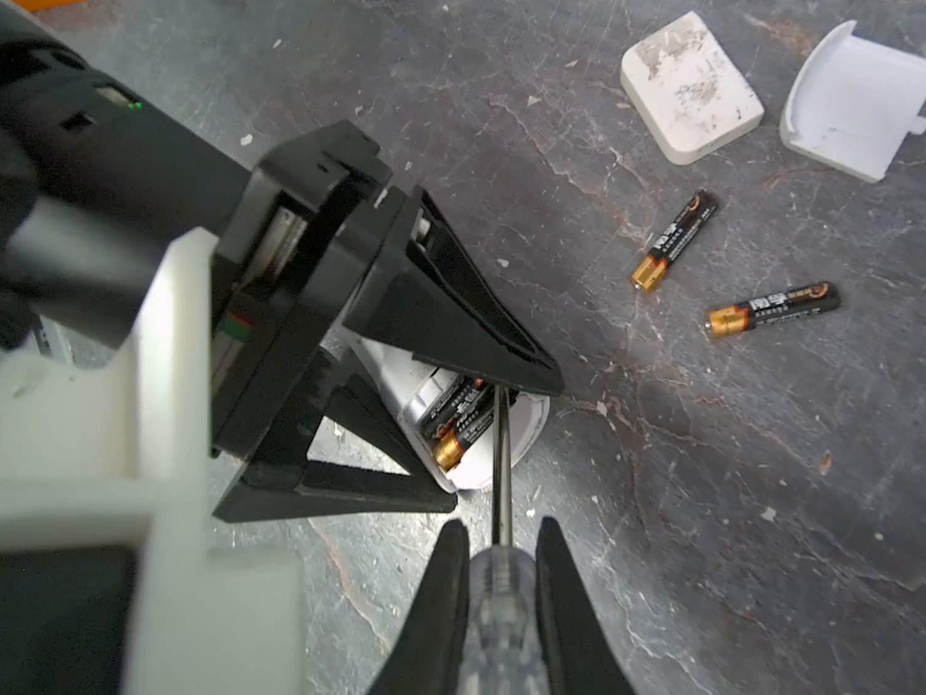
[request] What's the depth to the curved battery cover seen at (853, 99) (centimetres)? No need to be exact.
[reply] Roughly 16 cm from the viewpoint.
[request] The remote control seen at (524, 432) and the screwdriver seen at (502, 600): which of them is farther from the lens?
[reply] The remote control lies farther out.
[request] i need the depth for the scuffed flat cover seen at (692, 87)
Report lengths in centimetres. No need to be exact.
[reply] Approximately 17 cm.
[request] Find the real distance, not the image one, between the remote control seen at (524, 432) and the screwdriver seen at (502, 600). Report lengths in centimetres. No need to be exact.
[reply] I'd say 9 cm.
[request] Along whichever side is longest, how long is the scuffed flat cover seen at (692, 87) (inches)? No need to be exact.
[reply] 2 in or so.
